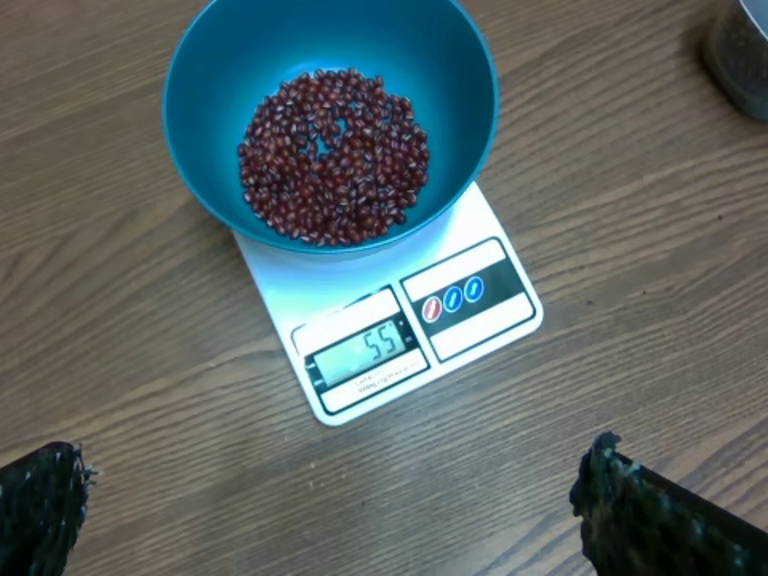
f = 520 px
To bring the fingertips to the blue bowl near (256, 40), the gripper must move 4.8 centimetres to the left, 6.9 centimetres up and 26.8 centimetres forward.
Measured against the claw, the white scale near (391, 314) lies right.
The gripper's remaining advance to be level with the white scale near (391, 314) is 20.5 centimetres.
